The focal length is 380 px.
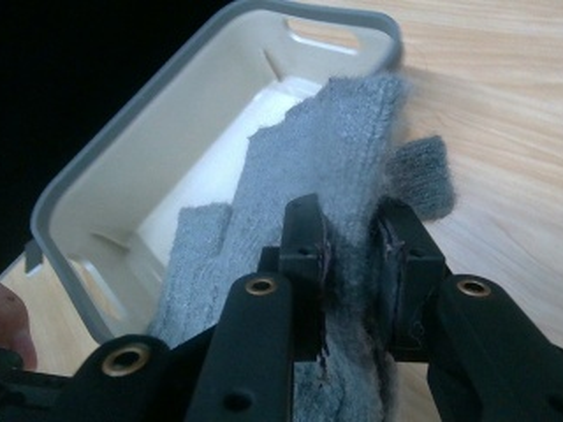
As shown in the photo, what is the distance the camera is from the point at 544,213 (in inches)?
8.93

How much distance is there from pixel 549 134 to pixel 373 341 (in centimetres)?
24.6

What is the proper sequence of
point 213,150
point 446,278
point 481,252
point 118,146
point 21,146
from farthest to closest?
point 21,146, point 213,150, point 118,146, point 481,252, point 446,278

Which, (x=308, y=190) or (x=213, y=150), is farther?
(x=213, y=150)

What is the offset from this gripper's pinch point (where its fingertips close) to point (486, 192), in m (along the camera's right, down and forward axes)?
(0.123, -0.019, 0.138)

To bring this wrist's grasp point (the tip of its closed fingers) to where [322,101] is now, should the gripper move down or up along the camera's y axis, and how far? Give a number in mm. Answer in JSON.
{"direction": "up", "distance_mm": 42}

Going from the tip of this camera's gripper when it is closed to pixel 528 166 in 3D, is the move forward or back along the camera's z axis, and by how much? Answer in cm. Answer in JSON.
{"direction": "forward", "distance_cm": 13.4}

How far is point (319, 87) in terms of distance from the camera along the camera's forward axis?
1.211 feet

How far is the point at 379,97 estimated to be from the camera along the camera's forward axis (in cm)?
9.6

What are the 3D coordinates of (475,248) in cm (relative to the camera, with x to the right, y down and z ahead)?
(12.4, 2.4, 23.5)

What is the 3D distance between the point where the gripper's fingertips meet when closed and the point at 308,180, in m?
0.02

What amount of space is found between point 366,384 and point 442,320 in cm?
2.9

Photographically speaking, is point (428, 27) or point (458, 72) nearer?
point (458, 72)

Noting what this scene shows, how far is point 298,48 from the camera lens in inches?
13.55

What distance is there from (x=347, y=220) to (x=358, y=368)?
34 millimetres

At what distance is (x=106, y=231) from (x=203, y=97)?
15.2cm

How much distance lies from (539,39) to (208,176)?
1.010 ft

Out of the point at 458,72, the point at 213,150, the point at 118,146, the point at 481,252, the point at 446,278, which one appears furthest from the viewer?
the point at 213,150

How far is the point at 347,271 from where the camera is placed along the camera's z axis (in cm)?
8.9

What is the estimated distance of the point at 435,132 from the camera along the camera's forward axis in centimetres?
29.1

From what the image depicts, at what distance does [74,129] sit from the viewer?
0.70 m

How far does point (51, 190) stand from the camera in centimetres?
32.1

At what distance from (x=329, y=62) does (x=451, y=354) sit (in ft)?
1.02

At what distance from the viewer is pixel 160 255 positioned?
0.35 m

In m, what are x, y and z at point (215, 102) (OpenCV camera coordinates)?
(-0.064, -0.106, 0.379)

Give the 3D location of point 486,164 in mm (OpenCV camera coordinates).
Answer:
(145, -33, 260)
